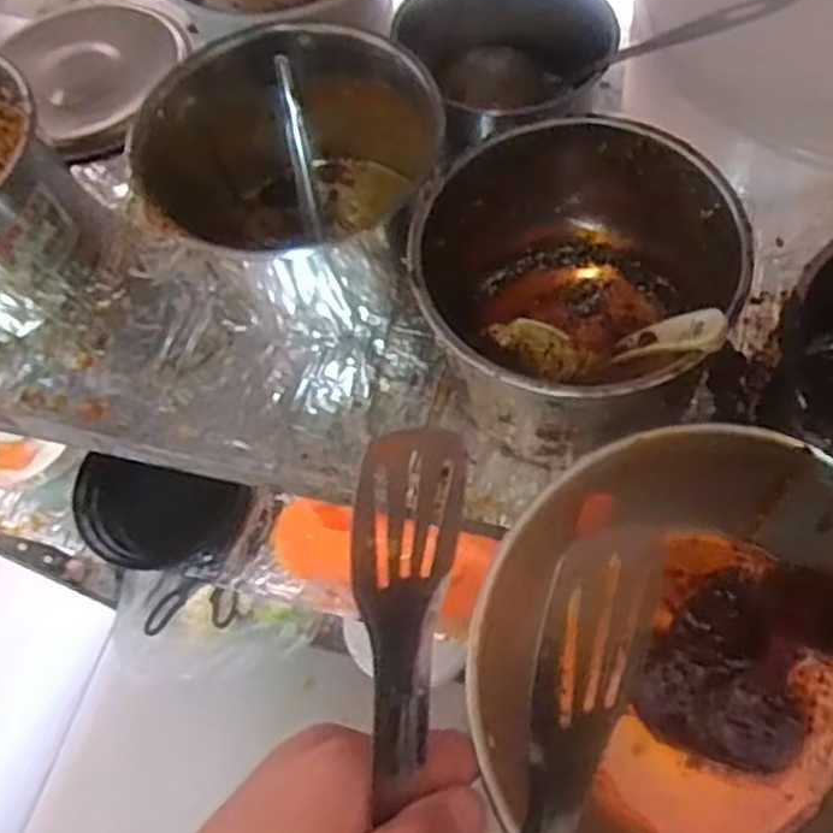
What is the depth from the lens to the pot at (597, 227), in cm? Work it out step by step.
Edge pixels: (404, 259), (756, 259)
Real span parallel to the image plane: about 17.9 cm
Apparent span = 756 - 404 = 352 px
Focal length: about 850 px
Depth = focal length * real span / apparent span = 850 * 17.9 / 352 = 43.2 cm
